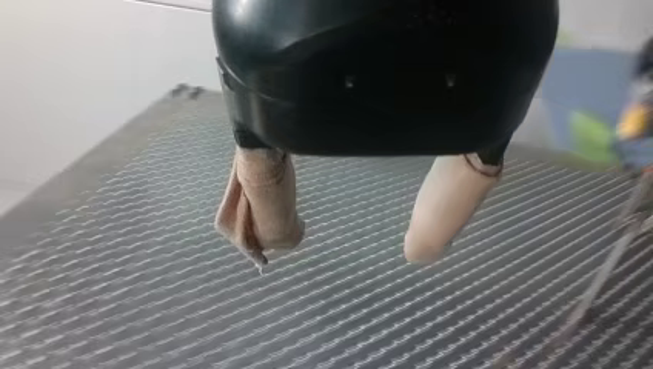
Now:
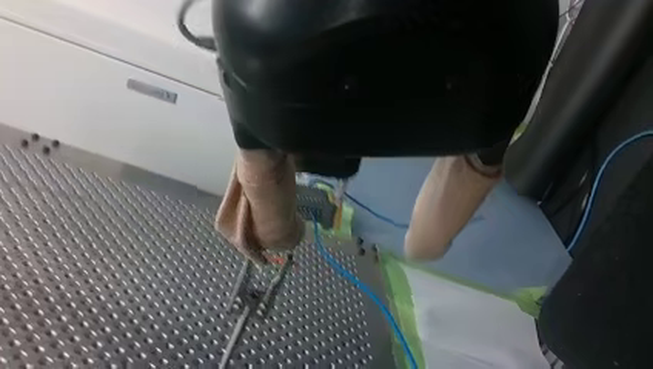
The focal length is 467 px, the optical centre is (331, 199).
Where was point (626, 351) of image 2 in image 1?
out of view
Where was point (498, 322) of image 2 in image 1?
out of view
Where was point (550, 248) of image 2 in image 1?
out of view
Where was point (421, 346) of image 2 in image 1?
out of view
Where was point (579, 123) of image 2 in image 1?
out of view
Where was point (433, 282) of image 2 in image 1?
out of view
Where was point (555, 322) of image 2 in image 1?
out of view
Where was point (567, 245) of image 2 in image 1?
out of view
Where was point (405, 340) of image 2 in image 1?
out of view
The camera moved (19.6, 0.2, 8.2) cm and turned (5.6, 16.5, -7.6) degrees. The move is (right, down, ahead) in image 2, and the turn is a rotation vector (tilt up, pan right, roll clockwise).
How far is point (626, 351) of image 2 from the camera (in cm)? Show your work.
Match in image 1: out of view, so can't triangulate
Estimated depth ~ 68.8 cm
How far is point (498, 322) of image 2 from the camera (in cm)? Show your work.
Match in image 1: out of view, so can't triangulate
Estimated depth ~ 75.5 cm
